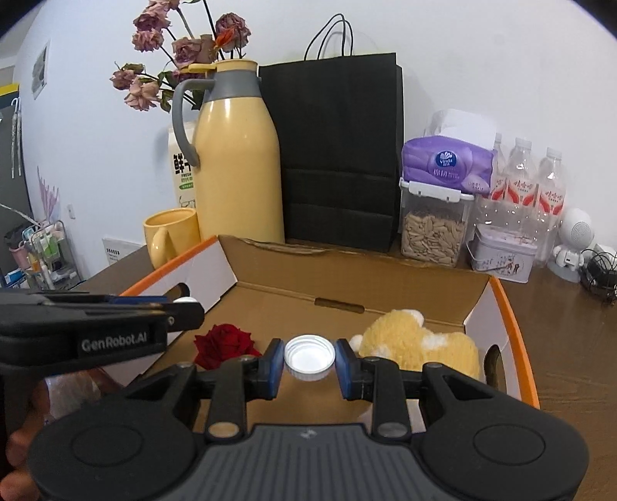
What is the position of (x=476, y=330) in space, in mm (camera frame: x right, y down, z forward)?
(165, 52, 247)

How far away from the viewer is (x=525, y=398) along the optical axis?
0.413 feet

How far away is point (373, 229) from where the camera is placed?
0.46 metres

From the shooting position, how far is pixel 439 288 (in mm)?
277

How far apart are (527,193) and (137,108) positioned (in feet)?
2.35

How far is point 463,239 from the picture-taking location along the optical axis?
38.9cm

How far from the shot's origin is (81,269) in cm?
136.3

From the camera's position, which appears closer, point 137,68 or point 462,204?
point 462,204

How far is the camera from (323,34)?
0.41 meters

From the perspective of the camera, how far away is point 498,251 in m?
0.37

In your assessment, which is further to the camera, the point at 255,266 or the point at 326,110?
the point at 326,110

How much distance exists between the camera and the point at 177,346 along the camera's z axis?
0.27 m

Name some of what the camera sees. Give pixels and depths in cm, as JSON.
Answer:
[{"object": "fluffy yellow toy", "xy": [420, 343], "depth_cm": 19.6}, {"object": "cardboard box", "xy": [491, 318], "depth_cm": 22.1}, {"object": "red rose", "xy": [226, 343], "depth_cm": 23.4}]

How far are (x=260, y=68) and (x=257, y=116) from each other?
0.16 meters

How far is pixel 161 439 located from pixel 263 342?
0.24 m

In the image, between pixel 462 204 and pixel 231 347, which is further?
pixel 462 204

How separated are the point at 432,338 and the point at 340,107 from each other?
1.218ft

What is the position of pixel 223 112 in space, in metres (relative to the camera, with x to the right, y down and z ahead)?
(-0.117, -0.227, 0.334)
